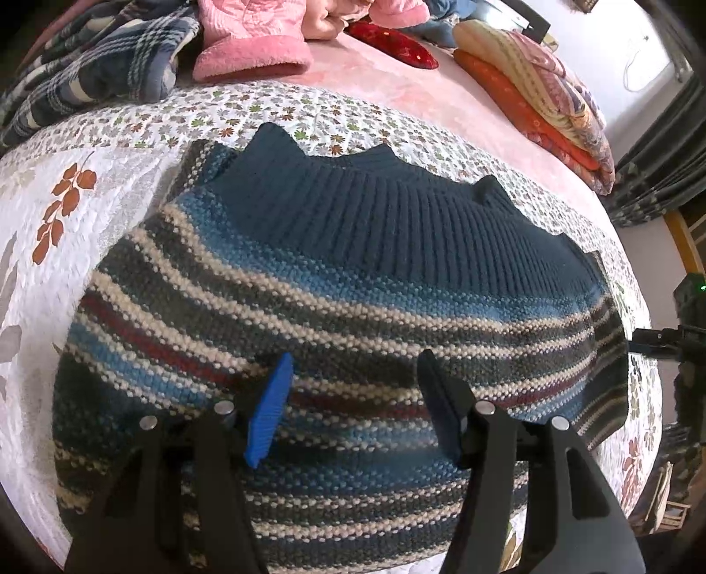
Tell me how far into the scene pixel (482, 327) sits, measured from the camera. In centimeters, please. Leave out the unit.
Answer:
14.9
Less than 9 centimeters from the camera: is that where the striped sweater at pixel (336, 309) is? Answer yes or no.
Answer:
no
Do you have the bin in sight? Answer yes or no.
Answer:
no
